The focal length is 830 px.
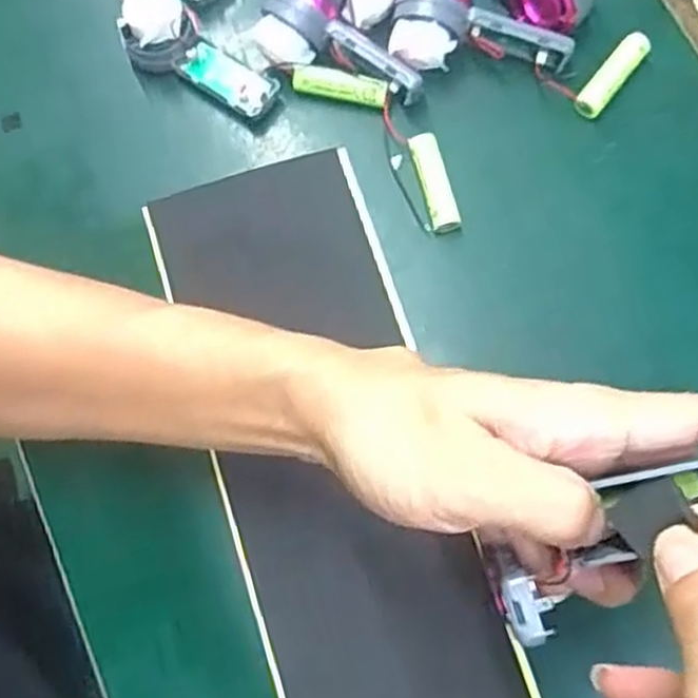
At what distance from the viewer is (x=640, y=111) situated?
1.382 feet

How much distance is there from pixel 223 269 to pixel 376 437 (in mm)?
187

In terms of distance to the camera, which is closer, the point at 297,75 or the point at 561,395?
the point at 561,395

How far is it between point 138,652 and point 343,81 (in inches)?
11.44

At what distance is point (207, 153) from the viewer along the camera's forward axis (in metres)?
0.43

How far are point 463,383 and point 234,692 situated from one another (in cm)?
19.3

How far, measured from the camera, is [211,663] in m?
0.38

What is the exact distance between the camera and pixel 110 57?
44.7 centimetres

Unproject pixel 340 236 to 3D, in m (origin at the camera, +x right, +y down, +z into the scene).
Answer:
(-0.004, -0.059, 0.426)

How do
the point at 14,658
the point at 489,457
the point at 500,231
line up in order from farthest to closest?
the point at 500,231 → the point at 14,658 → the point at 489,457

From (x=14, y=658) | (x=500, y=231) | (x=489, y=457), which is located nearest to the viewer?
(x=489, y=457)

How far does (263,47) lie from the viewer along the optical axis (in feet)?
1.38

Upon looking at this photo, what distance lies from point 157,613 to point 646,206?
0.30 m

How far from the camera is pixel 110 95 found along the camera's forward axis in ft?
1.45

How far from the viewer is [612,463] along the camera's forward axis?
0.28m

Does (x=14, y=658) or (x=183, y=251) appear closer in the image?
(x=14, y=658)

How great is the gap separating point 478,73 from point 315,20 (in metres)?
0.09

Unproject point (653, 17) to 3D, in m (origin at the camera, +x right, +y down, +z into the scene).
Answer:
(0.163, -0.179, 0.430)

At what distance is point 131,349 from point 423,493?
127 mm

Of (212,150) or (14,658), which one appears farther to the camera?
(212,150)

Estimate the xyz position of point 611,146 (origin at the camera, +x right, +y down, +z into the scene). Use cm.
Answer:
(13.6, -10.6, 41.8)

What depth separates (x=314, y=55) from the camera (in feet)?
1.40

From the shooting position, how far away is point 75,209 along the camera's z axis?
0.43 metres
